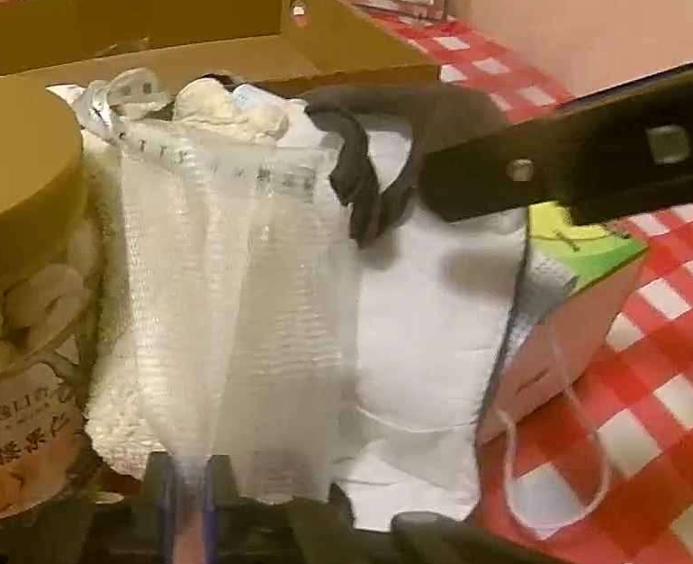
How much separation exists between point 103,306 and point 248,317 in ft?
0.17

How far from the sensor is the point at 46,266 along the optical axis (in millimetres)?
152

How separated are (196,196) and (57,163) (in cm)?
3.7

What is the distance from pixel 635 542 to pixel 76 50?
19.15 inches

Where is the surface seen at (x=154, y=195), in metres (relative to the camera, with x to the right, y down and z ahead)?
(-0.049, -0.023, 0.169)

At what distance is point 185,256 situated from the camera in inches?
6.23

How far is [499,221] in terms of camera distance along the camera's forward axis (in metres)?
0.20

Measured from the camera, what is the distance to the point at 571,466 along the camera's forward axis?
10.43 inches

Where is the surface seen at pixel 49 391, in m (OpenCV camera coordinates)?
(-0.079, 0.030, 0.166)

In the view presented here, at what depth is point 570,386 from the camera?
286 mm

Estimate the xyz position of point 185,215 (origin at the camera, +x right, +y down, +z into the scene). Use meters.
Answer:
(-0.040, -0.017, 0.164)

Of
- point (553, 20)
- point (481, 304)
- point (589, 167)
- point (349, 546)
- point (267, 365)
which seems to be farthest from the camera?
point (553, 20)

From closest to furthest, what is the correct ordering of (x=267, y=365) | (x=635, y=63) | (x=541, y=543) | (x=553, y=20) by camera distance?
(x=267, y=365) < (x=541, y=543) < (x=635, y=63) < (x=553, y=20)

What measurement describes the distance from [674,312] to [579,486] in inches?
5.96

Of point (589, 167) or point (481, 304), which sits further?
point (481, 304)

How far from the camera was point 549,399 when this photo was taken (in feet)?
0.93

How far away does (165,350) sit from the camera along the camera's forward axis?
0.483 ft

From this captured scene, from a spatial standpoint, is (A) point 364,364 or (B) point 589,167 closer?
(B) point 589,167

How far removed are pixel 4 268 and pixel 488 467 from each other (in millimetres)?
196

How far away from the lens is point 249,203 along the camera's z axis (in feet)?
0.55

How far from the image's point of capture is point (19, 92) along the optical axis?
0.560 feet

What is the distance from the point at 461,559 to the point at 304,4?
1.636 feet

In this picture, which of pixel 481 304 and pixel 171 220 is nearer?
pixel 171 220
